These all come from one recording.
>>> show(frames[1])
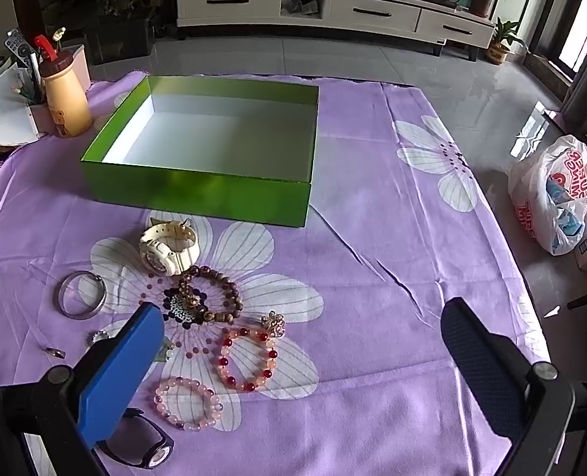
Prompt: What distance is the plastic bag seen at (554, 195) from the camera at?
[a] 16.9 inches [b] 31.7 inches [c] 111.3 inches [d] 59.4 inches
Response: [b] 31.7 inches

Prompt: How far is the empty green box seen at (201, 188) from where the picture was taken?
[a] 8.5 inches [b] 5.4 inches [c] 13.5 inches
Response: [c] 13.5 inches

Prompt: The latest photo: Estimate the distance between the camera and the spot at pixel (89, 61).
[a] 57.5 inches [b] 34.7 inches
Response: [a] 57.5 inches

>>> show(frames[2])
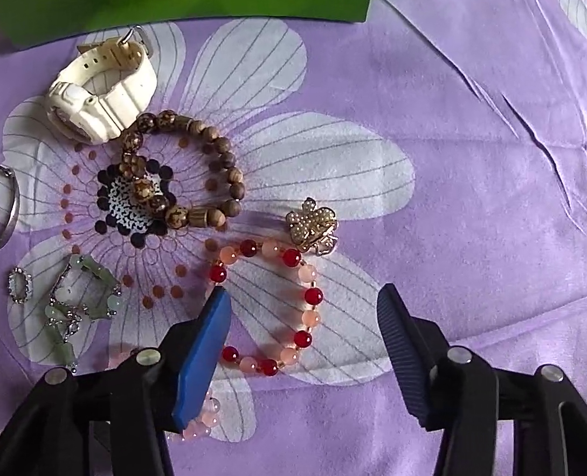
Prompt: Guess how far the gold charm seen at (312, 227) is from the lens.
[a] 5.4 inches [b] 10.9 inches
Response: [a] 5.4 inches

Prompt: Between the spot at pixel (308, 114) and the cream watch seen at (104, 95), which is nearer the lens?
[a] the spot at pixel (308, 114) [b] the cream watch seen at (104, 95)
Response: [b] the cream watch seen at (104, 95)

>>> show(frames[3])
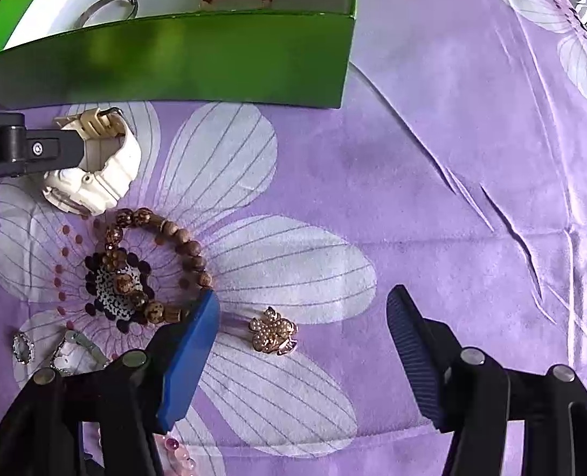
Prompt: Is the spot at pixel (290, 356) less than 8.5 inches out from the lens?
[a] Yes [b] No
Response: [a] Yes

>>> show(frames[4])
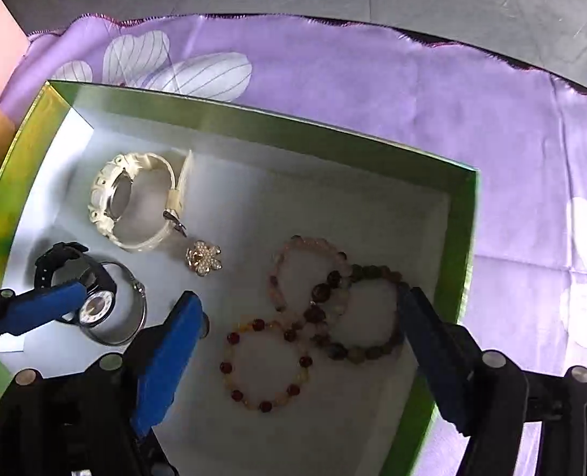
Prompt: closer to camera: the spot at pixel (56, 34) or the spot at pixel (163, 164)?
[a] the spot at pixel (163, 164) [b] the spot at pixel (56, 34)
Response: [a] the spot at pixel (163, 164)

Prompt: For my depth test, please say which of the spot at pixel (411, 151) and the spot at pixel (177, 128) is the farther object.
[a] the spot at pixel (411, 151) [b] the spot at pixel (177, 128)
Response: [b] the spot at pixel (177, 128)

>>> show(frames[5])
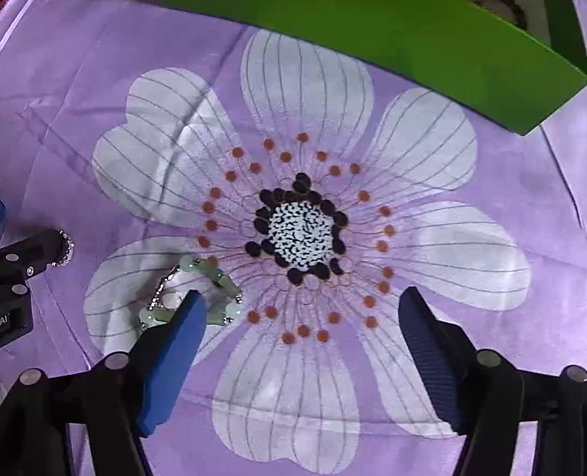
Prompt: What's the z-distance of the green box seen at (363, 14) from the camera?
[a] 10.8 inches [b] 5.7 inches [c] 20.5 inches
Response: [b] 5.7 inches

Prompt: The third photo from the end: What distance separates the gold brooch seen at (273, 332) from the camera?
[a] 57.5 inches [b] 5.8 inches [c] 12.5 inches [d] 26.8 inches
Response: [b] 5.8 inches

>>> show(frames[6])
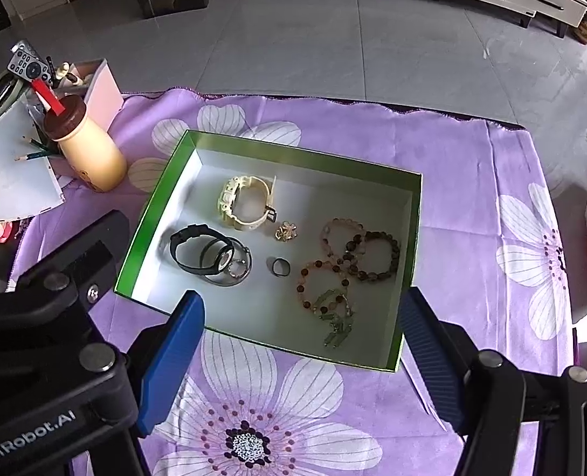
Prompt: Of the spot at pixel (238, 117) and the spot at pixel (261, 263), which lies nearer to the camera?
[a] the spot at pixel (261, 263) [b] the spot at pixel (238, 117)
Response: [a] the spot at pixel (261, 263)

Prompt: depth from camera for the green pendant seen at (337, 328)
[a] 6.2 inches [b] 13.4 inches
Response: [b] 13.4 inches

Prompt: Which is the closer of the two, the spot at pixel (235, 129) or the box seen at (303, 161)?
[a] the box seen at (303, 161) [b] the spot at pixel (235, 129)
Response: [a] the box seen at (303, 161)

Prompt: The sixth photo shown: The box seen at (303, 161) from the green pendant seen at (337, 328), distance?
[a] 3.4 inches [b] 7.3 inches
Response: [b] 7.3 inches

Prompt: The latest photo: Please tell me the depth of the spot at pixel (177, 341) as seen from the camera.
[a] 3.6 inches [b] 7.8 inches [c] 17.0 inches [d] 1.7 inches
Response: [a] 3.6 inches

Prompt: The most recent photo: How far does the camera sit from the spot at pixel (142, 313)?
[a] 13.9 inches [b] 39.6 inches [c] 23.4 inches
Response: [a] 13.9 inches

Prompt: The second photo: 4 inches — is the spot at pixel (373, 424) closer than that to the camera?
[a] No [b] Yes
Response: [a] No

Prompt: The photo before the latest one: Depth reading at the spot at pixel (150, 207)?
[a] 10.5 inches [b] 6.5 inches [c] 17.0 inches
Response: [b] 6.5 inches

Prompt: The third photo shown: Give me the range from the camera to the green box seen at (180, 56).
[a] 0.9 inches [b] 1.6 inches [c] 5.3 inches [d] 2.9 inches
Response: [c] 5.3 inches

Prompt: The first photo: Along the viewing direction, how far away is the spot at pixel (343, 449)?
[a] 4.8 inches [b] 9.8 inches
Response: [b] 9.8 inches

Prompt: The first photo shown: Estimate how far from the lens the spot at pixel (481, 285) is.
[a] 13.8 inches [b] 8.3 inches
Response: [a] 13.8 inches

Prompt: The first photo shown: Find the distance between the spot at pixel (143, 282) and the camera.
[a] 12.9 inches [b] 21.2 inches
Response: [a] 12.9 inches

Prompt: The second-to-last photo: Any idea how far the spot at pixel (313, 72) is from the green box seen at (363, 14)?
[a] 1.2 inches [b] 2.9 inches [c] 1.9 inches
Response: [c] 1.9 inches

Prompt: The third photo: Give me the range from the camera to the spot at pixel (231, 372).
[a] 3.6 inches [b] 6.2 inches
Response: [b] 6.2 inches

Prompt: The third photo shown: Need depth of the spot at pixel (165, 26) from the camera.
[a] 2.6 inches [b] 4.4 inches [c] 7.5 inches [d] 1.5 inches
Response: [b] 4.4 inches

